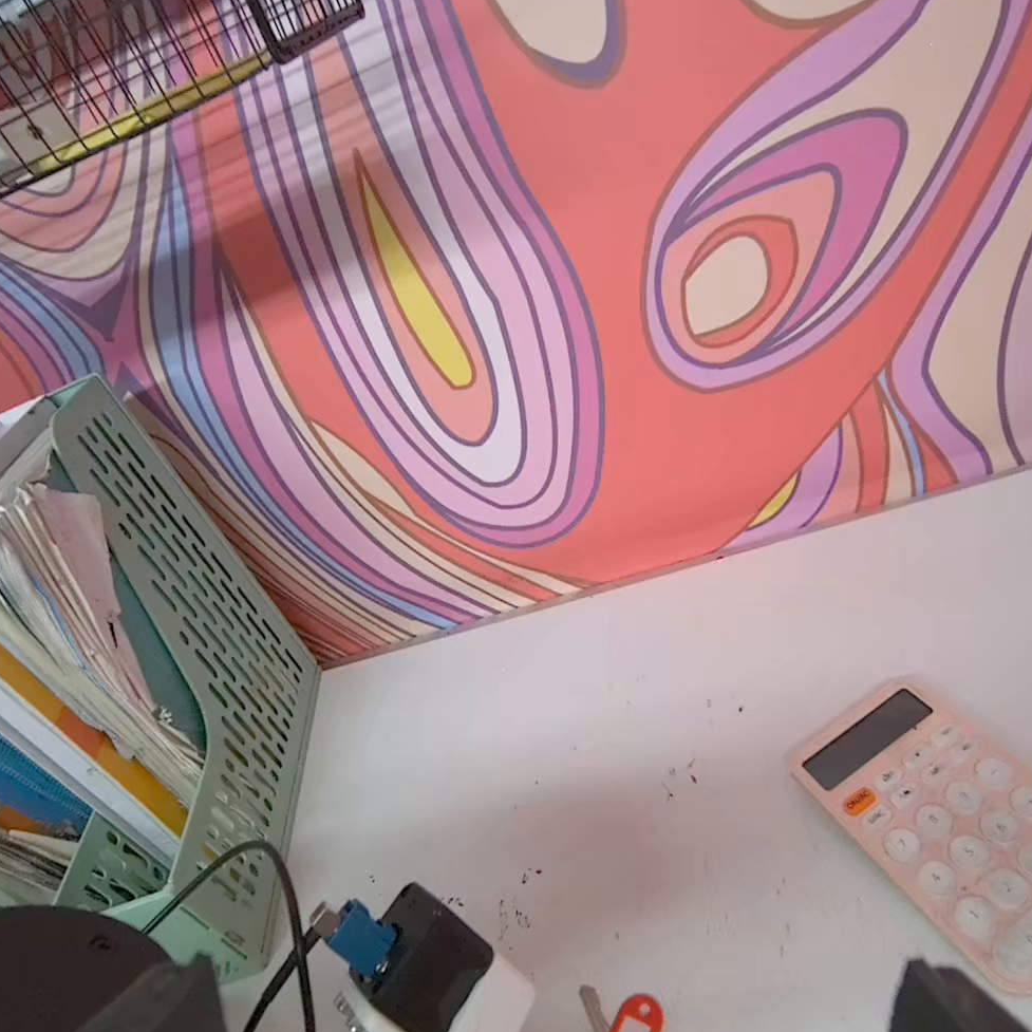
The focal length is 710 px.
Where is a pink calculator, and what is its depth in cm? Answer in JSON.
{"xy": [1020, 877], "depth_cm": 32.3}
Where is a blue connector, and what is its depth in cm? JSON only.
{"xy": [366, 938], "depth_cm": 22.3}
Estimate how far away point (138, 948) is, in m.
0.177
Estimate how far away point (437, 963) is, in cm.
21.5
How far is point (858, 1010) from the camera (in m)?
0.316
